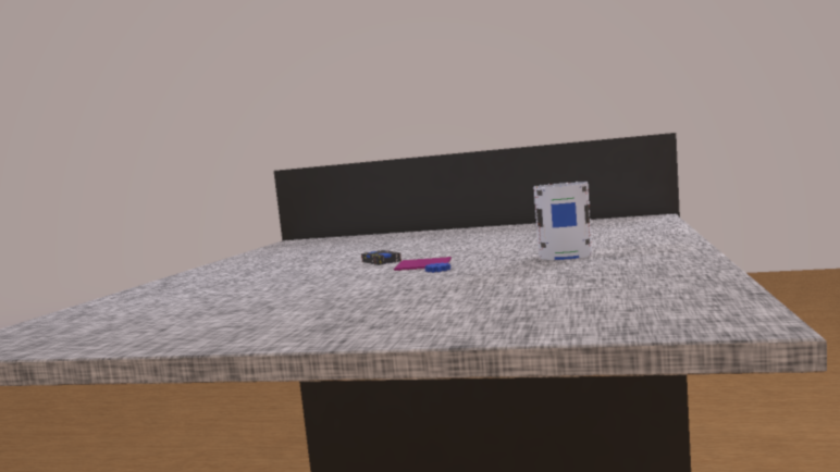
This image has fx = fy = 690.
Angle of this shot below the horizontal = 6°
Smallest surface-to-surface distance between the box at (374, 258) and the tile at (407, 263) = 15 mm
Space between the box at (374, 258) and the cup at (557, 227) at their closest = 254 mm
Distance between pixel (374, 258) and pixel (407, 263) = 79 mm
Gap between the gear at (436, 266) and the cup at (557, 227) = 151 mm
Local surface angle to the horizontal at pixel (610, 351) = 88°
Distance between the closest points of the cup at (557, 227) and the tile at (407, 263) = 153 mm
